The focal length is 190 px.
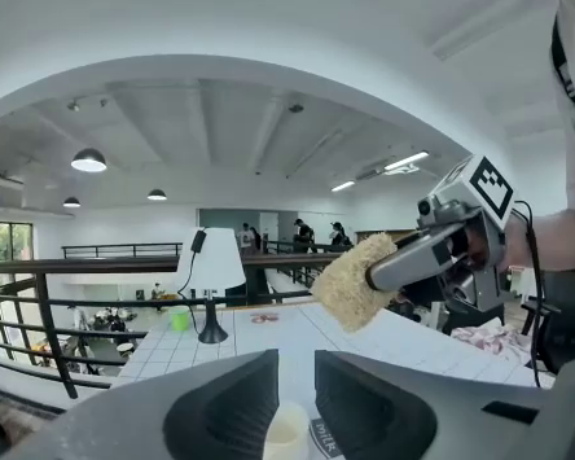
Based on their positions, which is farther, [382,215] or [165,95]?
[382,215]

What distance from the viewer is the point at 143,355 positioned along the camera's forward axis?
0.432 meters

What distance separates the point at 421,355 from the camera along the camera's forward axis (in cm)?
43.3

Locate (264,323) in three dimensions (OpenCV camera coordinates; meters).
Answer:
(-0.094, 0.369, 0.722)

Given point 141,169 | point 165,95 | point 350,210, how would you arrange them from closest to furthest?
point 165,95, point 141,169, point 350,210

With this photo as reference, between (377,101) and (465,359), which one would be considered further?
(377,101)

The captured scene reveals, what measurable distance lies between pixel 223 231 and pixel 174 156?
612.6 cm

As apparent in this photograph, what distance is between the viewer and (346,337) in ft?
1.950

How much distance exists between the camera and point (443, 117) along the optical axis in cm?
157.9

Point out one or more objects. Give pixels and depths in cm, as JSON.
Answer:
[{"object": "cup", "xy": [285, 438], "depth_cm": 17.8}]

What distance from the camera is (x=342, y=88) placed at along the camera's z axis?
123.1 centimetres

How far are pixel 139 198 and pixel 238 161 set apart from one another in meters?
3.338

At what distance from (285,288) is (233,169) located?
4.227m

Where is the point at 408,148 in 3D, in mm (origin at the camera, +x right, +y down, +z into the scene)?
(2991, -2133, 4332)

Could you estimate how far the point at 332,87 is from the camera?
122.9cm

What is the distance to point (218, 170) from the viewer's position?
20.148 feet

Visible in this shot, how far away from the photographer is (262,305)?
0.932 m

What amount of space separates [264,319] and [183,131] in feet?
16.460
